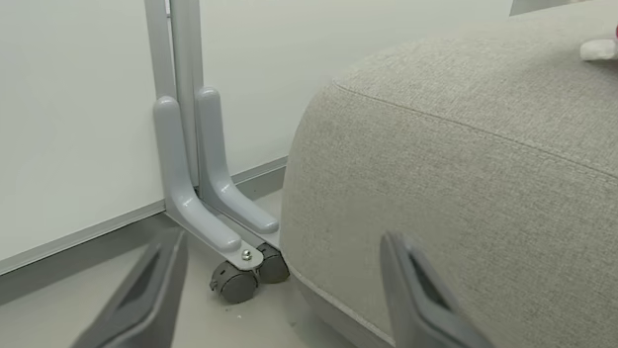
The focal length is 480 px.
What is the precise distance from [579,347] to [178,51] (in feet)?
2.037

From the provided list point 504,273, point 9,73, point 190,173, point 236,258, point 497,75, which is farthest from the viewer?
point 190,173

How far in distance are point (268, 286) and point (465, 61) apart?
1.392 feet

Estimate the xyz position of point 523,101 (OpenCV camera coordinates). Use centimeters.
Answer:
(17.1, -5.7, 41.1)

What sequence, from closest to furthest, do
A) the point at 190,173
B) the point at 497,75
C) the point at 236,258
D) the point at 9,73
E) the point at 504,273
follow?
the point at 504,273 → the point at 497,75 → the point at 9,73 → the point at 236,258 → the point at 190,173

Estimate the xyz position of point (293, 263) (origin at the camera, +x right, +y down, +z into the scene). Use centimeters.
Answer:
(-1.9, 10.8, 57.0)

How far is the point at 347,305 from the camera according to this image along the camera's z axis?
1.673ft

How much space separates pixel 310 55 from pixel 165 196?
0.363 meters

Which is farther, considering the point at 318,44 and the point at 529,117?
the point at 318,44

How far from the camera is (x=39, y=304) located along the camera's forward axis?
0.659m

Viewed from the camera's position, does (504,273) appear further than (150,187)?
No

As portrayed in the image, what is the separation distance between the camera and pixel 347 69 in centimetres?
53.9

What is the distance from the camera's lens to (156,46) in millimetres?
696

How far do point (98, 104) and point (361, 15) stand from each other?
0.527 metres

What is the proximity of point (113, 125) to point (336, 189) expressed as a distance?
376mm

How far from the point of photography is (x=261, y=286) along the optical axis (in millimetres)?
729

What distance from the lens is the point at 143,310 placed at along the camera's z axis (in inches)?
3.20

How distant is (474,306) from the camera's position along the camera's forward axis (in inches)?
15.46

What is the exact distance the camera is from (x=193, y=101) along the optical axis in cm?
76.0

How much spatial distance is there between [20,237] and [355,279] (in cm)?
47.6

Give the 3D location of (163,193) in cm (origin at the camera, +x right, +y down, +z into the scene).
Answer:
(-23.9, 3.1, 77.9)

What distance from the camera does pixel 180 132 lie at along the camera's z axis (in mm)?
753

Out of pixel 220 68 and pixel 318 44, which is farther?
pixel 318 44
